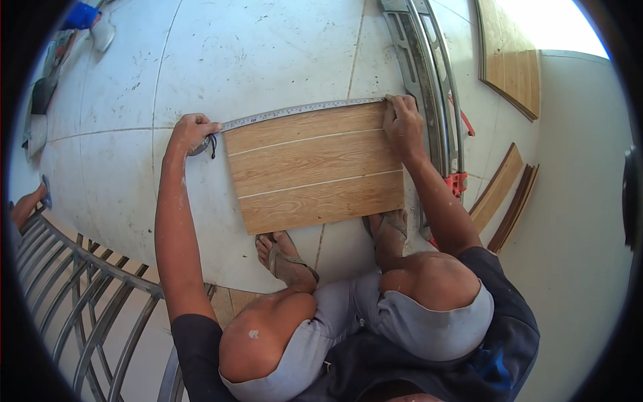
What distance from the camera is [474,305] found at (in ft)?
0.45

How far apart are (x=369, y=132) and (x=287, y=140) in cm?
18.5

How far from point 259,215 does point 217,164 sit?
164 mm

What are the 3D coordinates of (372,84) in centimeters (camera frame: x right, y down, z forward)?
(11.1, -26.7, 42.0)

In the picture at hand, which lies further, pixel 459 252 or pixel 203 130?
pixel 203 130

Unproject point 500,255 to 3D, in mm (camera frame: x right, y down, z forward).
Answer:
(791, 252, 652)

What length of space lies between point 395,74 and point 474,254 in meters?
0.42

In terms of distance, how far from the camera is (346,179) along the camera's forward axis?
18.66 inches

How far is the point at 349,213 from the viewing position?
1.628ft

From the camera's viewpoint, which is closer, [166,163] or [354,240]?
[166,163]

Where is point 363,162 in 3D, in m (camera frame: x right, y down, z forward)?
(0.088, -0.086, 0.466)

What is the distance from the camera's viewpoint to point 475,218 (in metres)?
0.58

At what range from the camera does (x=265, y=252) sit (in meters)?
0.52

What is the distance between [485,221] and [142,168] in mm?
1169

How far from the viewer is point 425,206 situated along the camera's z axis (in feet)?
1.29

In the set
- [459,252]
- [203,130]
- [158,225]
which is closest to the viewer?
[158,225]

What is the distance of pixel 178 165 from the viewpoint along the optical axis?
0.984 ft

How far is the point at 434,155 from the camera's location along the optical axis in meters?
0.48

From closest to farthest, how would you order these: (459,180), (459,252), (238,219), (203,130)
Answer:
(459,252) → (203,130) → (459,180) → (238,219)

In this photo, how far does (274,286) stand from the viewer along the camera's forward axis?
0.62 m

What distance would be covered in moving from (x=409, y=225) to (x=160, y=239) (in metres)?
0.62

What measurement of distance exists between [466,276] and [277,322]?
0.730 feet

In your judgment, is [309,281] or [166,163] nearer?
[166,163]
